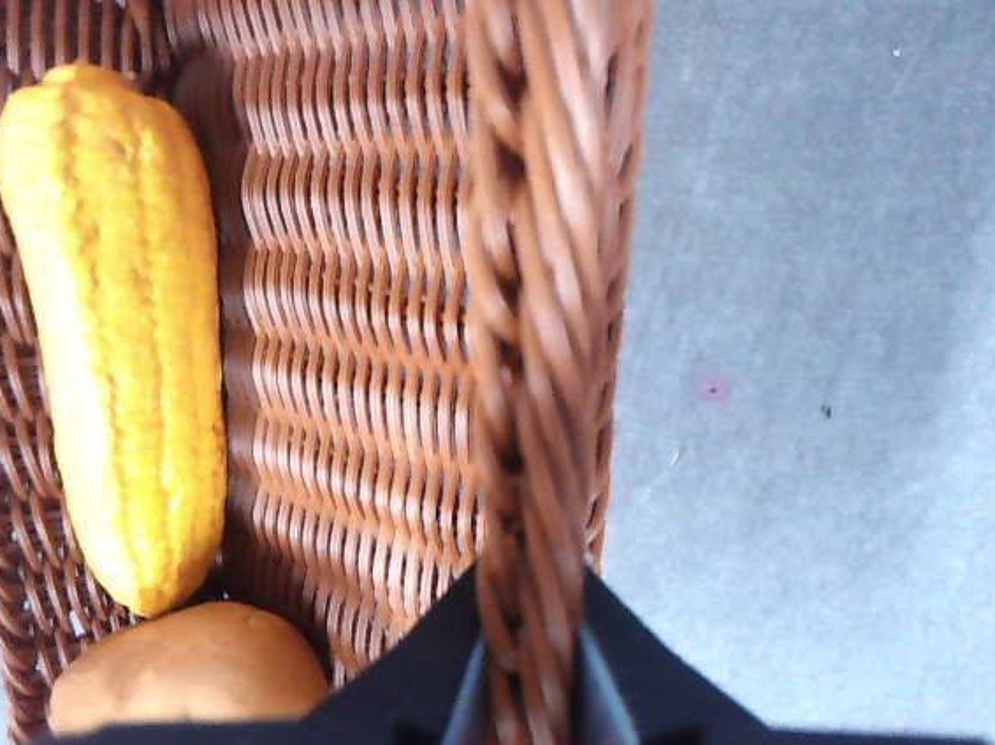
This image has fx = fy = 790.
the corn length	134 millimeters
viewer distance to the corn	189 millimeters
